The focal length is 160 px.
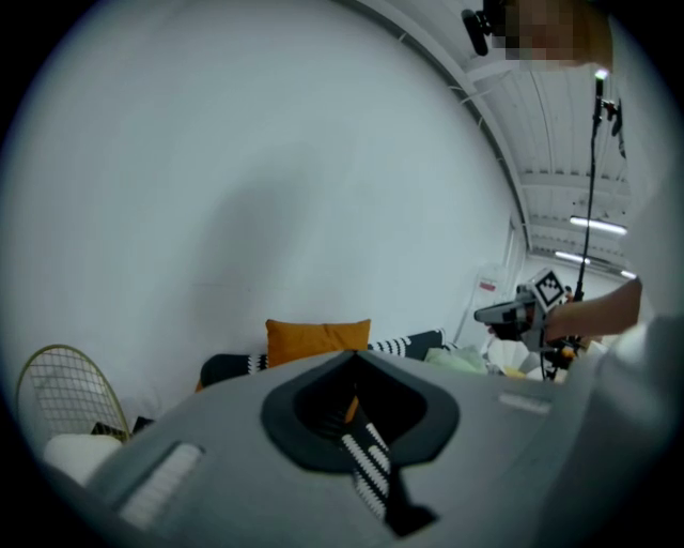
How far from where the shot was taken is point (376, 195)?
80.1cm

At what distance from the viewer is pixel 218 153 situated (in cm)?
42.1

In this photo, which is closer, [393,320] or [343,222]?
[343,222]

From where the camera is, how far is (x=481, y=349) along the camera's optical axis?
1475mm

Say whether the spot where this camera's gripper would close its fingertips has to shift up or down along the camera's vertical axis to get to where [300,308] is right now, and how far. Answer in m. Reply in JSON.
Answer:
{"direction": "down", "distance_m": 0.122}

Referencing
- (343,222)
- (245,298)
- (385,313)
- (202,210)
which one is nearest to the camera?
(202,210)

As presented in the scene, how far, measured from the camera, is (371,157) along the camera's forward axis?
2.395ft

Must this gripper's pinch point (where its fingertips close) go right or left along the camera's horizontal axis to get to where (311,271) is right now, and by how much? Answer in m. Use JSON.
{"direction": "left", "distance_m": 0.176}

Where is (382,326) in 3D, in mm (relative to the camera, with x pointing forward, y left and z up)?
(1052, -234, -369)

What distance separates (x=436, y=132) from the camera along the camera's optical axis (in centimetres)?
88.1

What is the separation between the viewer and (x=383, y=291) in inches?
38.63

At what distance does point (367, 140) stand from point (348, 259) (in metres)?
0.63

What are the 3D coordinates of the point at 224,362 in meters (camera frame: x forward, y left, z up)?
(0.582, 0.566, -0.414)

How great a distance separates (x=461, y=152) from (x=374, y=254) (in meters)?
1.30

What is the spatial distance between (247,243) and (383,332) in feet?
3.19

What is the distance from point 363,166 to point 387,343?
1123 millimetres

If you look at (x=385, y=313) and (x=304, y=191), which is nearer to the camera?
(x=304, y=191)

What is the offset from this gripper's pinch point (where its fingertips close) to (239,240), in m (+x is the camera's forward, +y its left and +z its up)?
(0.448, 0.431, 0.181)

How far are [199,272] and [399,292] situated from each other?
1086 mm

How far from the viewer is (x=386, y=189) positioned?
81.9 centimetres

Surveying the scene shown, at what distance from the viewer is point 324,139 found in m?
0.60

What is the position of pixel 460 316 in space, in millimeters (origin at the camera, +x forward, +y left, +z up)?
(1654, -1333, -517)

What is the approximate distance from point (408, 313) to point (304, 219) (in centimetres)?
96.5

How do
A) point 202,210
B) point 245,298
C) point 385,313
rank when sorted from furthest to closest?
point 385,313 → point 245,298 → point 202,210

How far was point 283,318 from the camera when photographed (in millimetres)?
727

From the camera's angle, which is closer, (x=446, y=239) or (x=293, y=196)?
(x=293, y=196)

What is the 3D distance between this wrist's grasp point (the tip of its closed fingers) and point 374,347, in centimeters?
104.6
